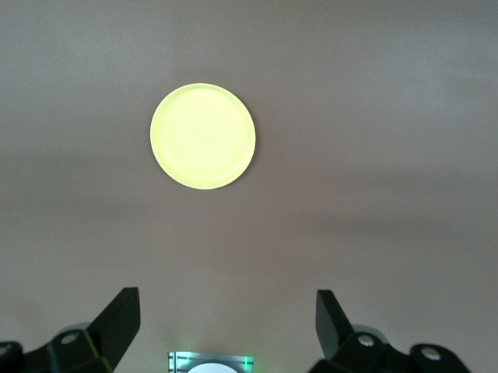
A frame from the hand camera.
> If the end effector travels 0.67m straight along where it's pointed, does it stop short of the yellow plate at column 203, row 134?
No.
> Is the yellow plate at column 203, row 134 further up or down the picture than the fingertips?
Up.
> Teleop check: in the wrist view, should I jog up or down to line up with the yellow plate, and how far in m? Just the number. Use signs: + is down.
-0.112
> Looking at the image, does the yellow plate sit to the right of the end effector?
No.
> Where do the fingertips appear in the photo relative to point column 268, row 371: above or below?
Above.
